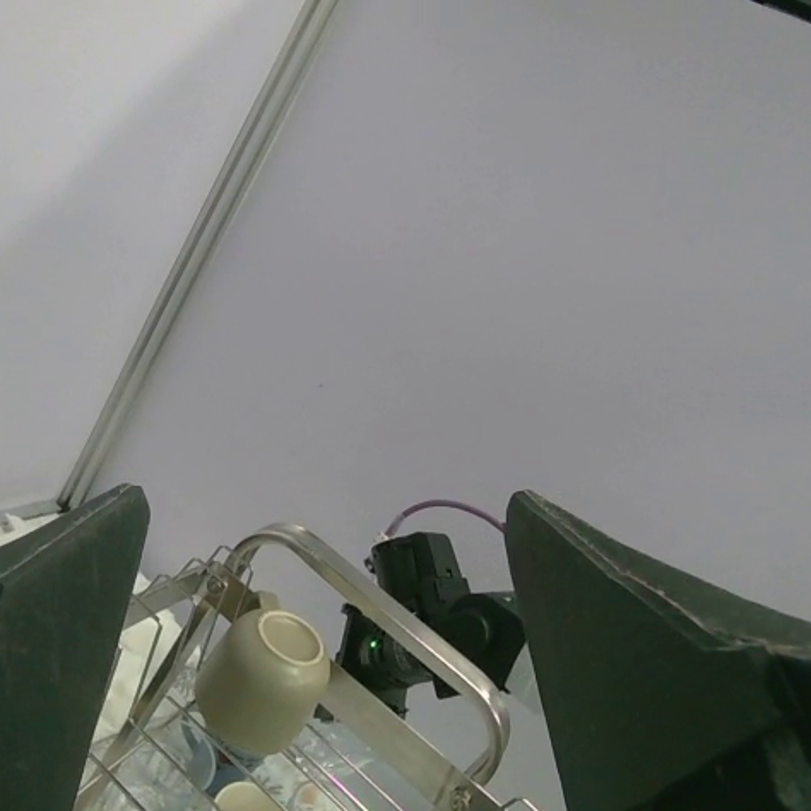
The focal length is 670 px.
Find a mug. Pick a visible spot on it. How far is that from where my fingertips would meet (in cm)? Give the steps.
Where the fingertips would meet: pixel (317, 503), depth ~ 14.9 cm
Mug: pixel (259, 685), depth ~ 33.7 cm
Ahead = object depth - fingertip depth = 33.7 - 14.9 = 18.8 cm
Right of the fingertips ~ -3.5 cm
Down from the fingertips ~ 11.6 cm
Straight-line distance = sqrt(ahead**2 + right**2 + down**2) = sqrt(18.8**2 + (-3.5)**2 + 11.6**2) = 22.4 cm
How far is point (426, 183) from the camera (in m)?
0.763
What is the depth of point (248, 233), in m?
0.873
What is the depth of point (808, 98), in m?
0.599
